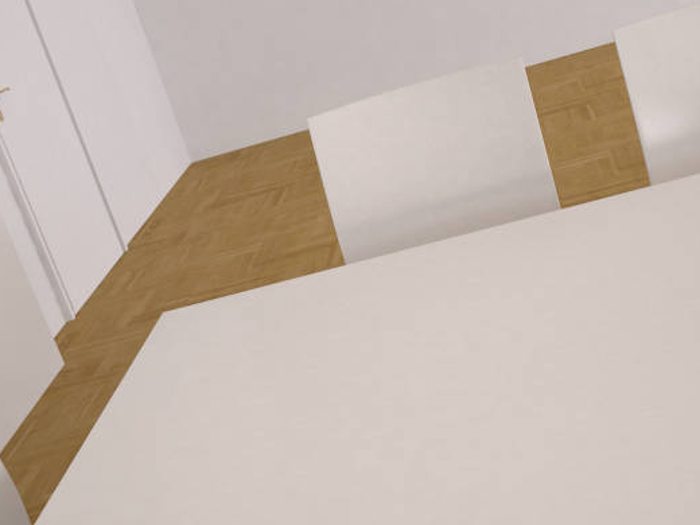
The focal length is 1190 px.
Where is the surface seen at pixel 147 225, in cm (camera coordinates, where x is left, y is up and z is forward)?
(104, 19, 611)

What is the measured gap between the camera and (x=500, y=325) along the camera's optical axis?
1764 mm

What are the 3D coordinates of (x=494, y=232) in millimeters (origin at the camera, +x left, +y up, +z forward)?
(-260, 54, 2154)

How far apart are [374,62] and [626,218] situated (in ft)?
16.6

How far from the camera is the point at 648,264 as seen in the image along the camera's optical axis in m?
1.81

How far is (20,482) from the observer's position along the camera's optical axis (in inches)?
141

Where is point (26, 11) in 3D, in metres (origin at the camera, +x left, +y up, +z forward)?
(1.45, 1.12, 5.33)

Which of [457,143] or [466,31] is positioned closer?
[457,143]

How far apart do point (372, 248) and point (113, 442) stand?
940 millimetres

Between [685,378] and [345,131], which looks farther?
[345,131]

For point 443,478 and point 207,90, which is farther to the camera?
point 207,90

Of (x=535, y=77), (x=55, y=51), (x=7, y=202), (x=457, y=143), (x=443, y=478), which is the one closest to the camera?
(x=443, y=478)

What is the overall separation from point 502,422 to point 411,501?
0.59 feet

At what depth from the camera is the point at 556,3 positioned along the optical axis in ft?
22.1

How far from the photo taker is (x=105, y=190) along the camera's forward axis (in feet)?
18.9

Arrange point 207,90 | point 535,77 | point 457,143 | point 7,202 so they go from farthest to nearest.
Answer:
1. point 207,90
2. point 535,77
3. point 7,202
4. point 457,143

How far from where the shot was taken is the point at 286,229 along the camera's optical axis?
5260 mm

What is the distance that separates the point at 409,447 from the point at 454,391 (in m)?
0.14

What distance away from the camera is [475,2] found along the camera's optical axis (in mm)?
6764

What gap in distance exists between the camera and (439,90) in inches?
100

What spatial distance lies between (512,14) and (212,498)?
5.62m

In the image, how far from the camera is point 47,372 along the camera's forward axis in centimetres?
432

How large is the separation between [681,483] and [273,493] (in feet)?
1.67
